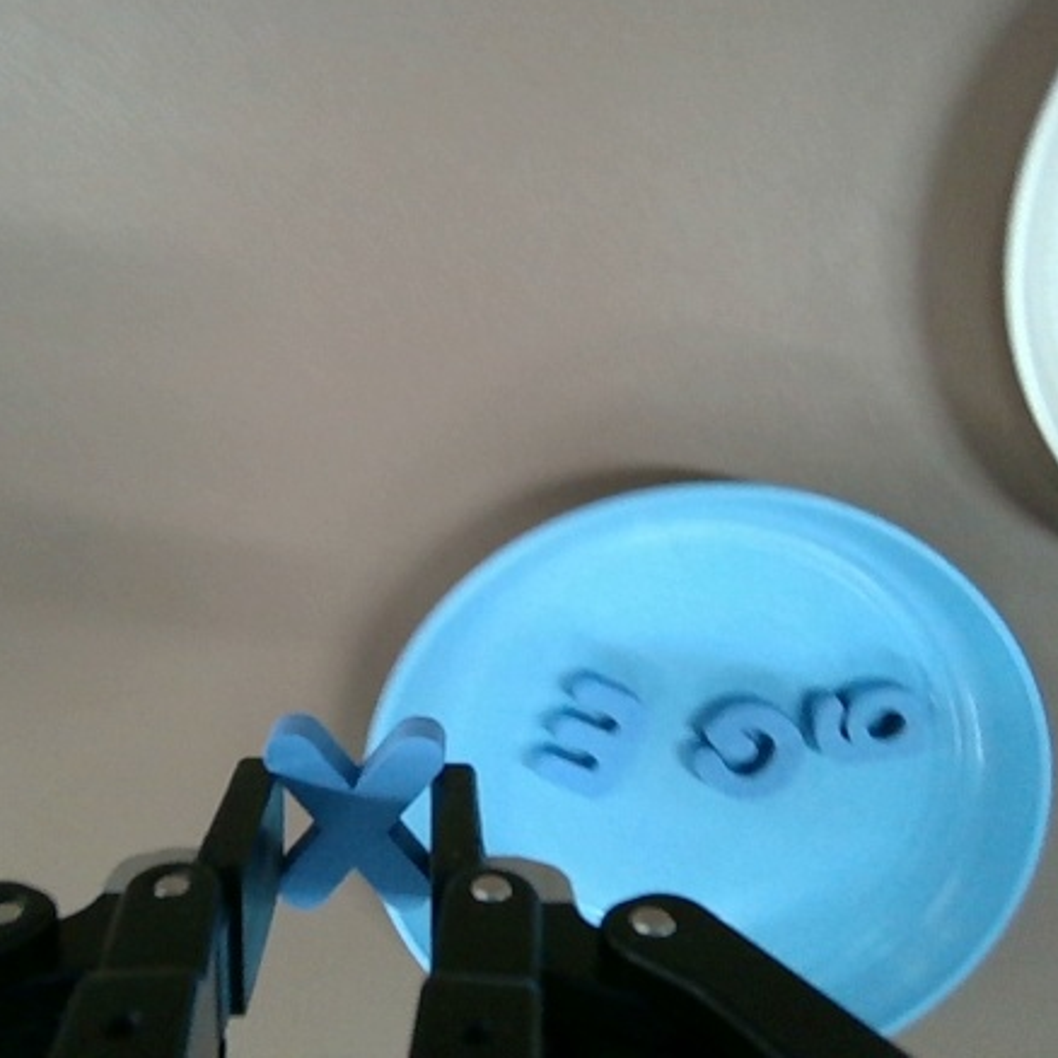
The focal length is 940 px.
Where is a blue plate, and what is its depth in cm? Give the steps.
Position in the image: (730, 696)
Endpoints: (439, 606), (1042, 835)
Size in pixels = √((1042 − 439)² + (835 − 606)²) = 645 px
Real size ≈ 18.6 cm
Depth = focal length × real size / size in pixels = 940 × 18.6 / 645 = 27.1 cm
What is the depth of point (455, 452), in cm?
27.7
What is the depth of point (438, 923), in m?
0.12
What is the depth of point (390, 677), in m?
0.29
